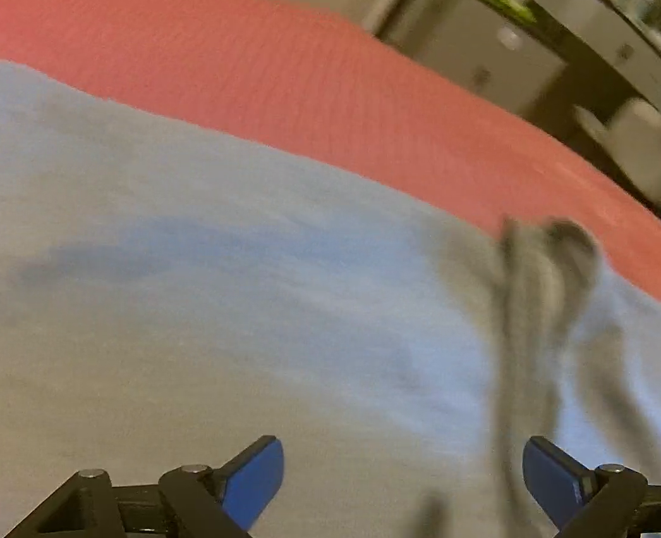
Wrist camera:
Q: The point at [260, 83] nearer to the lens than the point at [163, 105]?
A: no
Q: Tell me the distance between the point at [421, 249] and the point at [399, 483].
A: 13.7cm
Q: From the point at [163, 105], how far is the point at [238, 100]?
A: 5.7cm
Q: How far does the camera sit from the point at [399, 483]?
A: 18.3cm
